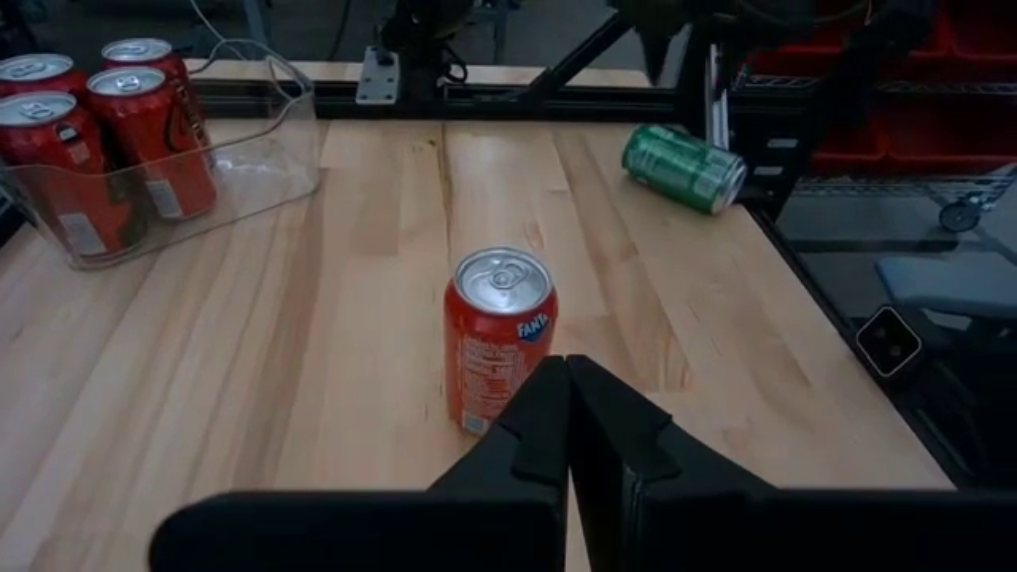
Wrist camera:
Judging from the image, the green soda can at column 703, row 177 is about 130 millimeters long.
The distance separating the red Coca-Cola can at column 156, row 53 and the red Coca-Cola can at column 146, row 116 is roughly 85 millimeters.
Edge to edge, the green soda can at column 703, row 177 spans 67 millimeters.
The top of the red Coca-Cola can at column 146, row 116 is 127 millimeters above the work surface.
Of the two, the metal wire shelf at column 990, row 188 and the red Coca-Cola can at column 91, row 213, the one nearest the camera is the red Coca-Cola can.
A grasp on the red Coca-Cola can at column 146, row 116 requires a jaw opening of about 58 millimeters.
